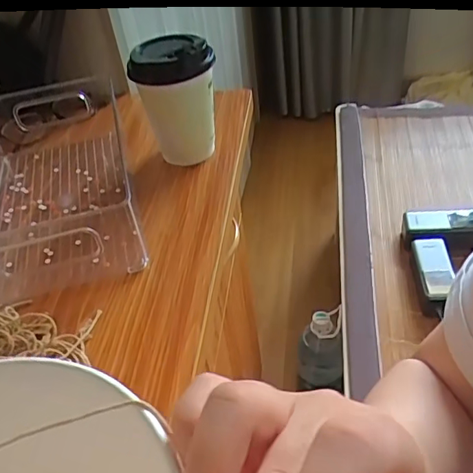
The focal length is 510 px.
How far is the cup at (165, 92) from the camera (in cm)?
52.0
